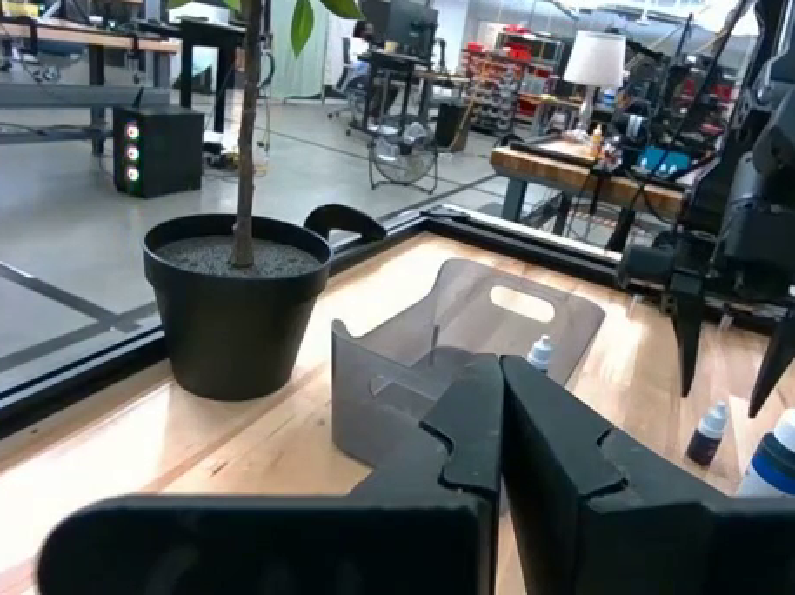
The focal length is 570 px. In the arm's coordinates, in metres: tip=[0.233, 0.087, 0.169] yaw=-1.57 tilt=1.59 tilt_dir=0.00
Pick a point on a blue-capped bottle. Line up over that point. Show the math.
Blue-capped bottle: at (788, 467)
Spot straight below the gripper: below the image
Gap right in the image ≈ 0.194 m
Gap up in the image ≈ 0.160 m
Image right, in the arm's axes = (cos(yaw), sin(yaw)) = (cos(-1.57), sin(-1.57)) = (0.001, -1.000)
Image up, in the arm's axes = (-sin(yaw), cos(yaw)) = (1.000, 0.001)
Move = gap right × image right + gap up × image up = 0.194 × (0.001, -1.000) + 0.160 × (1.000, 0.001) = (0.160, -0.194) m
Goal = tip + move = (0.233, 0.087) + (0.160, -0.194) = (0.393, -0.107) m
Length of the move = √(0.160² + (-0.194)²) = 0.251 m
Lined up before moving (within 0.02 m)? 0.251 ≥ 0.02, so no
